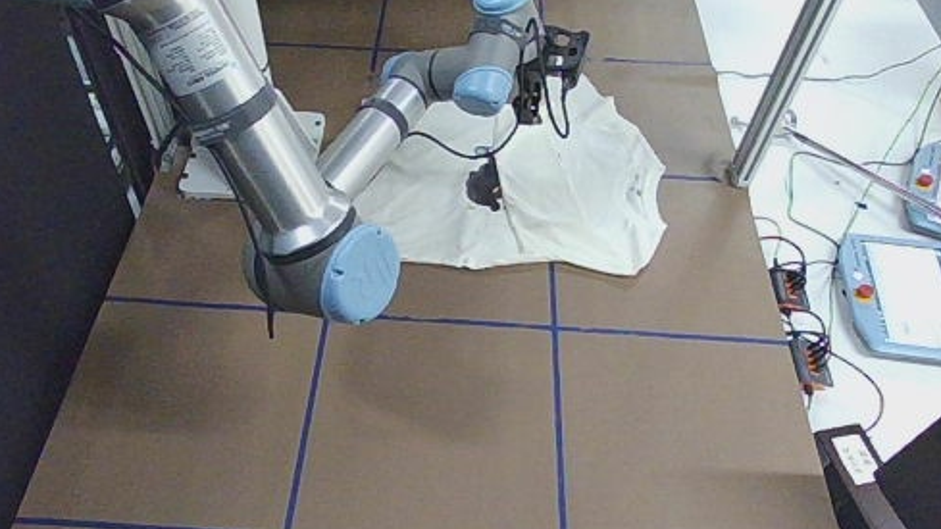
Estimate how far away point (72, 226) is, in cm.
120.8
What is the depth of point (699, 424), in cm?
113.2
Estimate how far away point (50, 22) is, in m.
1.087
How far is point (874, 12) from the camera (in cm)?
200.5
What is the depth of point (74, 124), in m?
1.192
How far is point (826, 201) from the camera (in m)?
1.566
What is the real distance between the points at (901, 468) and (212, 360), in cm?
105.1
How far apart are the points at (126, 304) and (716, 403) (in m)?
1.023
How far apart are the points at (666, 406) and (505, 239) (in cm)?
44.2
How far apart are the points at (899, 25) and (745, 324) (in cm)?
135.5
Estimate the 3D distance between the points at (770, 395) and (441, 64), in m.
0.739
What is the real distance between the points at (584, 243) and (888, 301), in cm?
59.7
